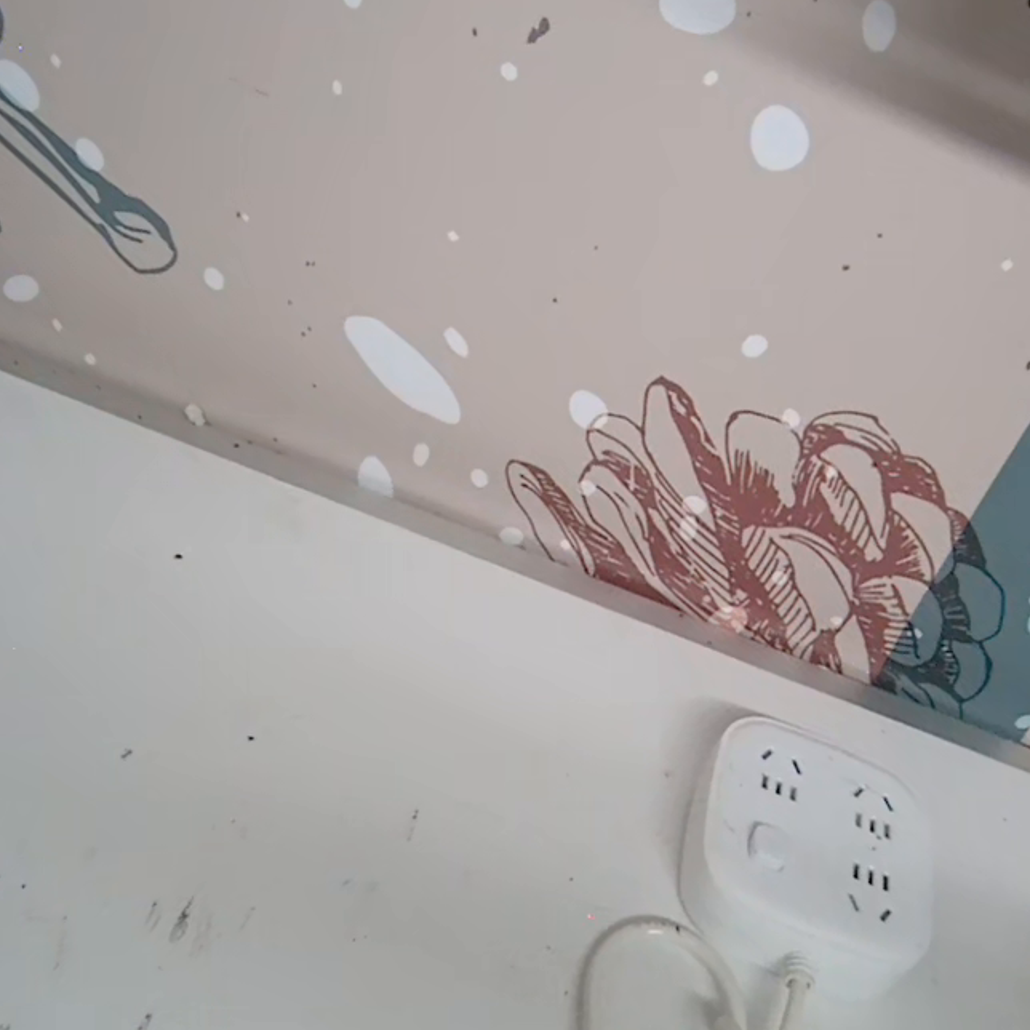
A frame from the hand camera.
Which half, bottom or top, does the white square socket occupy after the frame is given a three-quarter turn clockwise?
Top.

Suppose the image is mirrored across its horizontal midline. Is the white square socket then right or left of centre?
Right.

